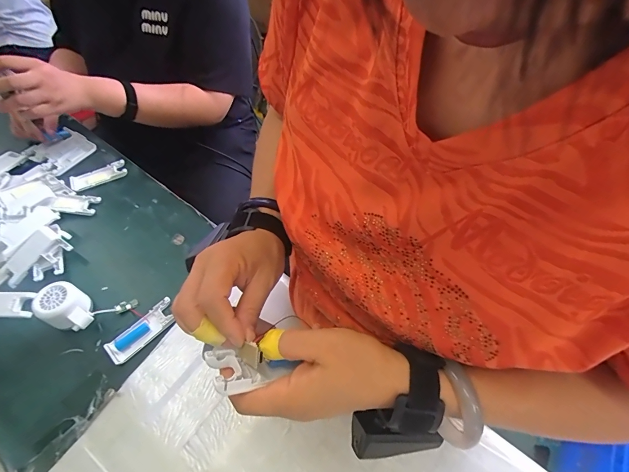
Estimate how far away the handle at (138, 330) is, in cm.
49.3
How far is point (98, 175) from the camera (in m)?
0.67
